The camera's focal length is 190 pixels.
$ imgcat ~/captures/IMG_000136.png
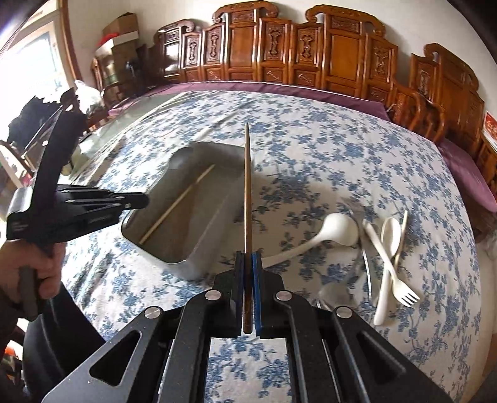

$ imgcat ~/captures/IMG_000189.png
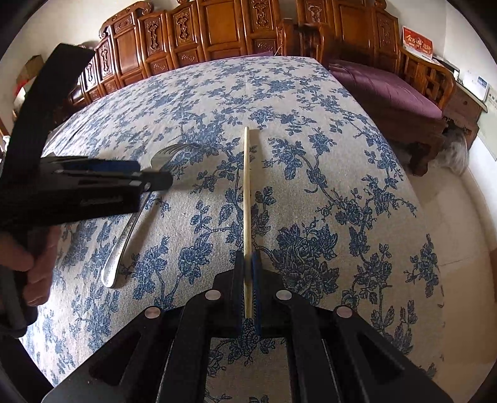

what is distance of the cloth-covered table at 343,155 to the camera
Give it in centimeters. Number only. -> 17.9
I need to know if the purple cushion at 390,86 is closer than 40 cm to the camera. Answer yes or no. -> no
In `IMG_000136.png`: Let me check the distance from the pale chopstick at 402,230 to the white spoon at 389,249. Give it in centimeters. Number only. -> 5.3
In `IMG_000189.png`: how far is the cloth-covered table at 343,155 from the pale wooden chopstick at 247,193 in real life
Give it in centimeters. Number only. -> 11.0
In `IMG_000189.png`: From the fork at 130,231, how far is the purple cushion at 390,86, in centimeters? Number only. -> 93.8
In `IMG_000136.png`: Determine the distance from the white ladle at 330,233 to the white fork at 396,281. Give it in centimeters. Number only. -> 12.0
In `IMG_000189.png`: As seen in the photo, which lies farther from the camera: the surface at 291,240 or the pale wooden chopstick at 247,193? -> pale wooden chopstick at 247,193
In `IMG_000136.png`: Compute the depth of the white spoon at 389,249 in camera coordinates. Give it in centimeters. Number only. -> 21.6
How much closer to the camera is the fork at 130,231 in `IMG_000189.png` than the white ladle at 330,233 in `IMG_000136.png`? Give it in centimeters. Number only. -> 7.5
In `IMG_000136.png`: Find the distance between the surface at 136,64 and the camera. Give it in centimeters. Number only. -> 123.2
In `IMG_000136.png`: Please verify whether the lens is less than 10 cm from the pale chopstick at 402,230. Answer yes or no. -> no
